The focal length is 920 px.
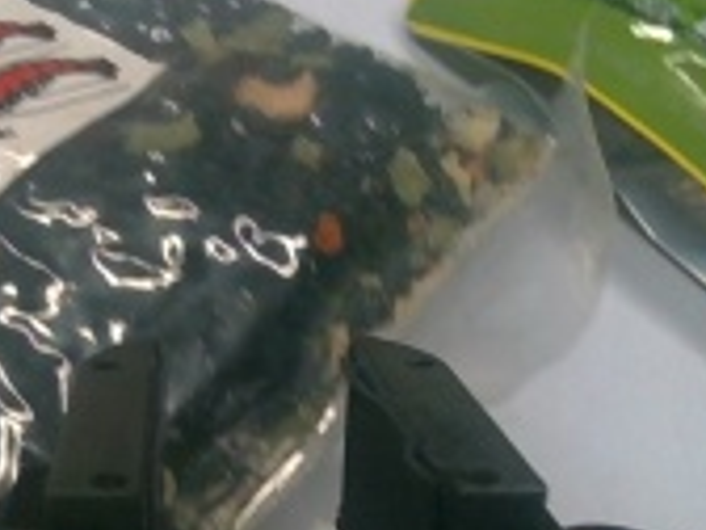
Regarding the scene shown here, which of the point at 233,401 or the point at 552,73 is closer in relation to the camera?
the point at 233,401

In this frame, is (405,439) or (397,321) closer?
(405,439)

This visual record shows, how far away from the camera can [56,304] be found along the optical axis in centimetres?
12.3

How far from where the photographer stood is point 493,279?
0.175 m

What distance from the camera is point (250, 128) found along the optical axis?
0.501 ft

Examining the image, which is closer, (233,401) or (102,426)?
(102,426)

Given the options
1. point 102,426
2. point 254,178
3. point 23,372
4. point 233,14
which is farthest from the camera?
point 233,14

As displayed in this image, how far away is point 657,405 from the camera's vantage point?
0.535ft

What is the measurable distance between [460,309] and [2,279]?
0.083m

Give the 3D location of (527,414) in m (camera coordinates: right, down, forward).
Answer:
(0.028, 0.025, 0.159)

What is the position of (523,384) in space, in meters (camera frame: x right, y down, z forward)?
(0.028, 0.021, 0.162)

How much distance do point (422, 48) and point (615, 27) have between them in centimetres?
4.3

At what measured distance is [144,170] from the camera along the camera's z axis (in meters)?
0.141

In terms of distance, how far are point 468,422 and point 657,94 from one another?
0.108 metres

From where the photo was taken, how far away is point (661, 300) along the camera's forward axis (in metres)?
0.176

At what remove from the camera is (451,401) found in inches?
3.50

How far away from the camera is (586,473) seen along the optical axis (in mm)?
153

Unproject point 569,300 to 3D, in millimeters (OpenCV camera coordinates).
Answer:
(38, 7, 174)

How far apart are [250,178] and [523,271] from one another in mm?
59

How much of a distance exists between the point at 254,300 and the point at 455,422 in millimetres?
54

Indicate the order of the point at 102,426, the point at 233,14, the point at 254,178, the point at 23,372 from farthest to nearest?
the point at 233,14
the point at 254,178
the point at 23,372
the point at 102,426

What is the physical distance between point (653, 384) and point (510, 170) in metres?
0.044

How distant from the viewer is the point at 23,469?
109 millimetres
